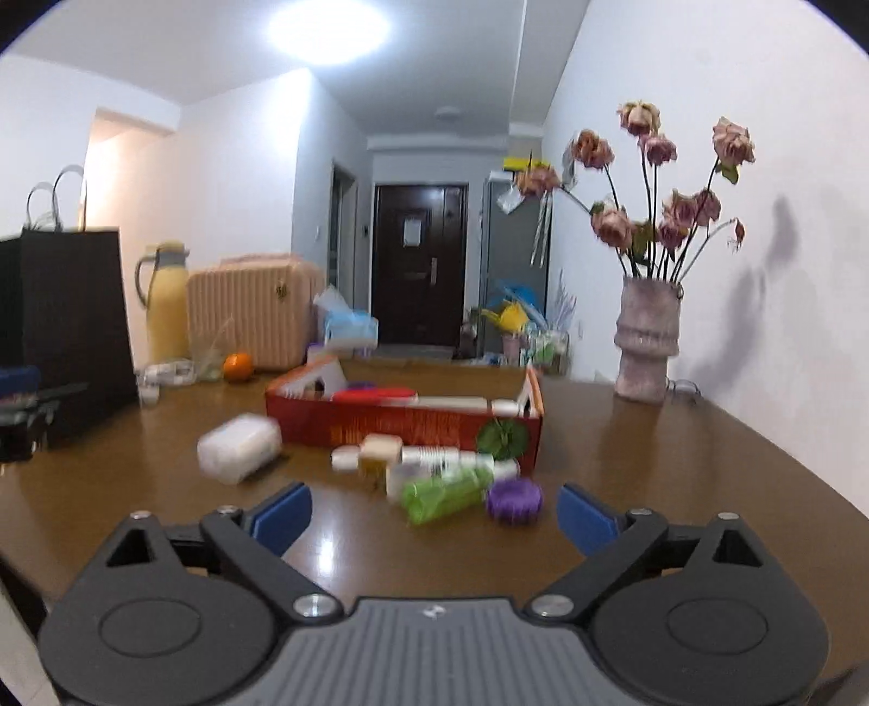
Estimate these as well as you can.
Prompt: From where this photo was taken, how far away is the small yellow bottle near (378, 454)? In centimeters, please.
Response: 39.4

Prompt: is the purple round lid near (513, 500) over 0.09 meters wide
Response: No.

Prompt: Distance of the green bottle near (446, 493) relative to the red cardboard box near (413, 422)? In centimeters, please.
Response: 11.2

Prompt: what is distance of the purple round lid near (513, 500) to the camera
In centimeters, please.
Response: 33.9

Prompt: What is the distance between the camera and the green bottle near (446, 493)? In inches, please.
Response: 13.4

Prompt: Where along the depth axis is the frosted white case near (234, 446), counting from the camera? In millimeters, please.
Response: 379

